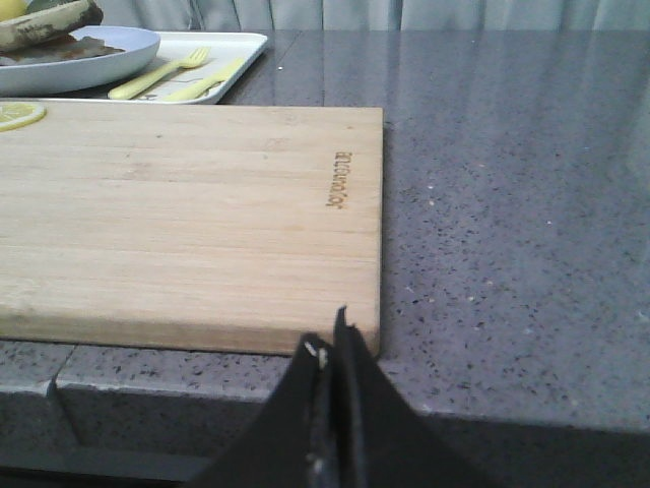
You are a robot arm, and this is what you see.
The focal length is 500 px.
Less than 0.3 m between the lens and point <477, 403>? yes
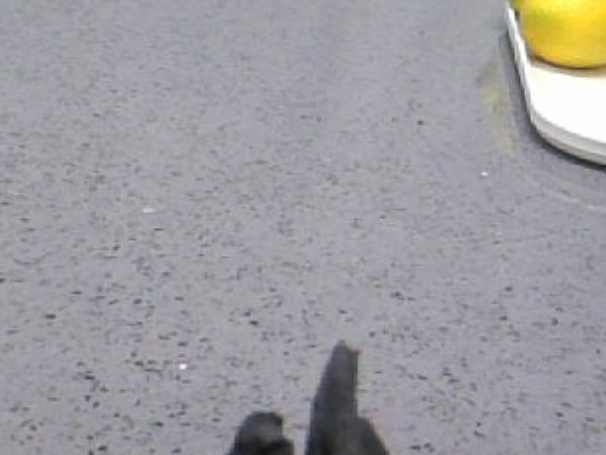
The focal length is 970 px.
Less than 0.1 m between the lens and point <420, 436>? no
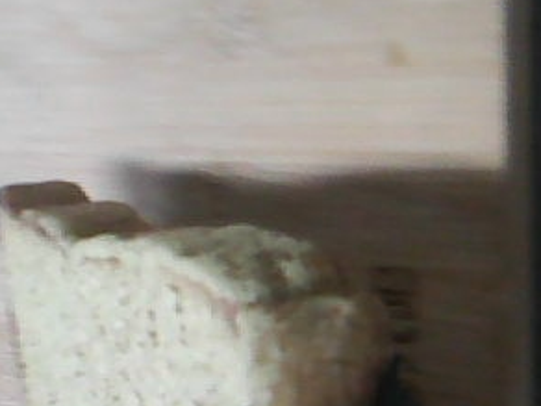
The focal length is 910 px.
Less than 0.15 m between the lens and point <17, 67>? no
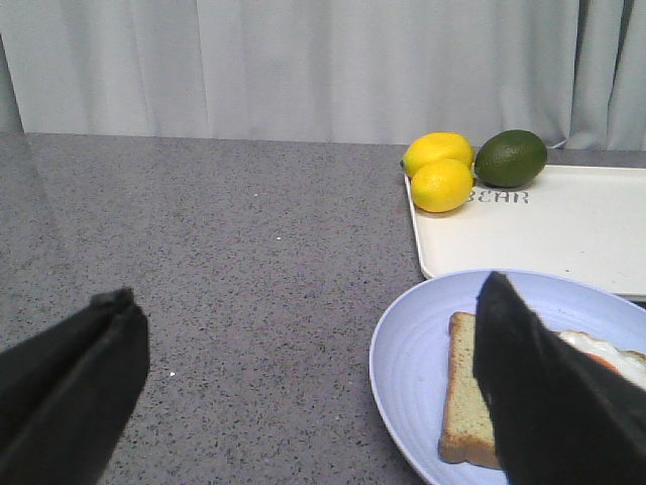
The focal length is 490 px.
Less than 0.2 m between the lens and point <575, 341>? no
